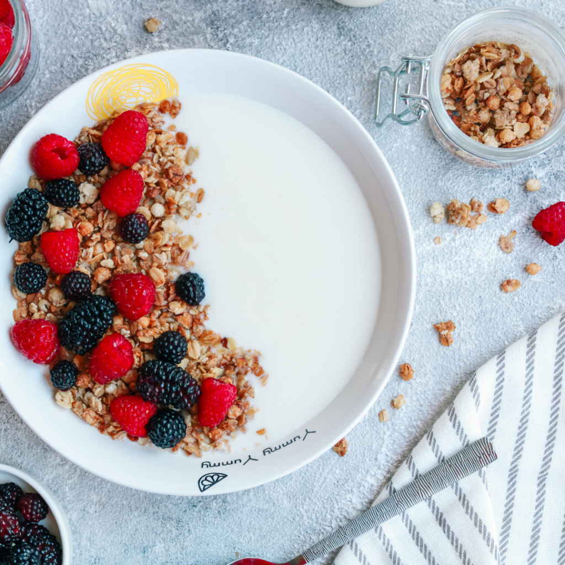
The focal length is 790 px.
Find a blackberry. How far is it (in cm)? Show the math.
Position in the image: (166, 384)
Opposite edges: (138, 374), (198, 396)
Span in pixels = √((198 − 138)² + (396 − 374)²) = 64 px
Physical span ≈ 2.9 cm
Depth = focal length × physical span / span in pixels = 790 × 2.9 / 64 = 35.8 cm
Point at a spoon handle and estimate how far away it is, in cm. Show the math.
Position in the image: (407, 496)
Opposite edges: (292, 564), (492, 447)
Span in pixels = √((492 − 292)² + (564 − 447)²) = 232 px
Physical span ≈ 11.5 cm
Depth = focal length × physical span / span in pixels = 790 × 11.5 / 232 = 39.2 cm
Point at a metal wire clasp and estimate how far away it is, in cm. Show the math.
Position in the image: (408, 99)
Opposite edges: (395, 121), (416, 57)
Span in pixels = √((416 − 395)² + (121 − 57)²) = 67 px
Physical span ≈ 3.3 cm
Depth = focal length × physical span / span in pixels = 790 × 3.3 / 67 = 38.9 cm
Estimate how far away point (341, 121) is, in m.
0.36
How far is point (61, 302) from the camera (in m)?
0.36
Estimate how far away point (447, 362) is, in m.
0.40
